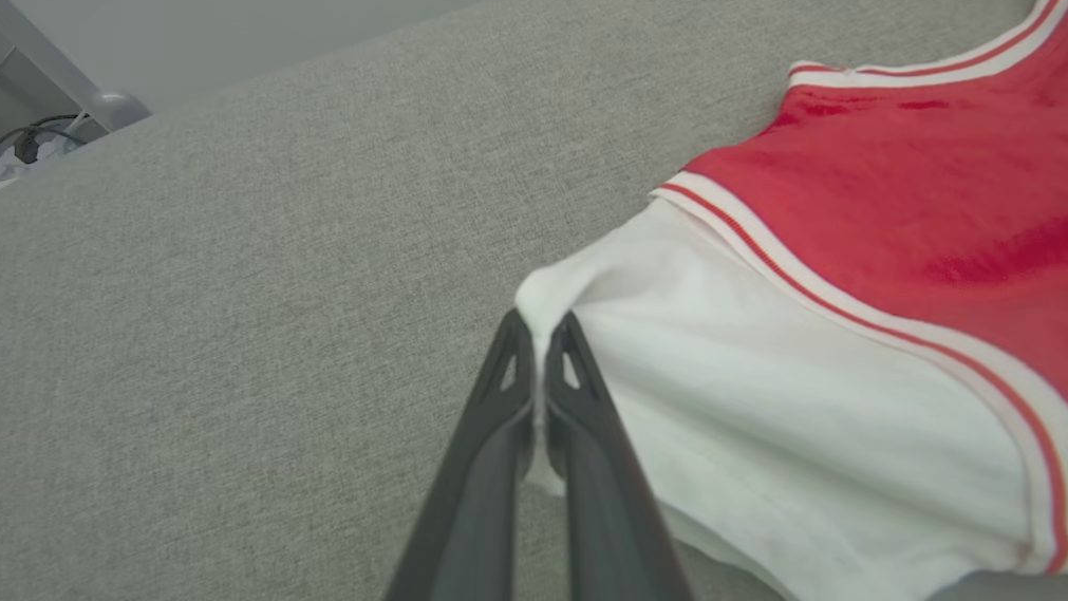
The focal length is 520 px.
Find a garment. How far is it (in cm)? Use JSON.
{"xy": [886, 303], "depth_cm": 14.2}
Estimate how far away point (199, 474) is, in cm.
16.7
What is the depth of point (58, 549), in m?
0.164
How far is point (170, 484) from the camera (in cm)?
16.7
